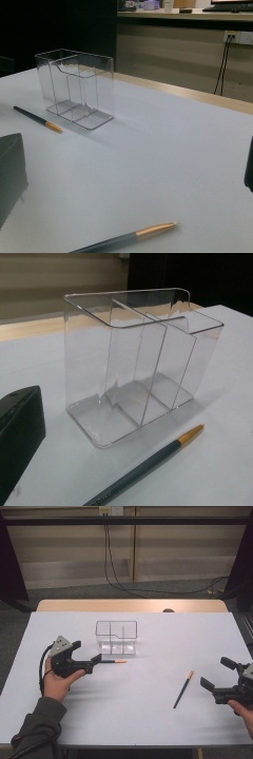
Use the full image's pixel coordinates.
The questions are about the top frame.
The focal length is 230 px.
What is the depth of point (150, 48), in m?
1.681
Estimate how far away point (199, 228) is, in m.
0.204
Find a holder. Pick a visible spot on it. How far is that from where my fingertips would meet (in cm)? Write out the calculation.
Where the fingertips would meet: pixel (131, 139), depth ≈ 11.2 cm
Holder: pixel (78, 90), depth ≈ 33.5 cm
Forward = object depth − fingertip depth = 33.5 − 11.2 = 22.3 cm
Right of the fingertips ≈ -6.0 cm
Down from the fingertips ≈ -5.9 cm
Straight-line distance = √(forward² + right² + down²) = √(22.3² + (-6.0)² + (-5.9)²) = 23.8 cm
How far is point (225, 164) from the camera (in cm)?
27.7
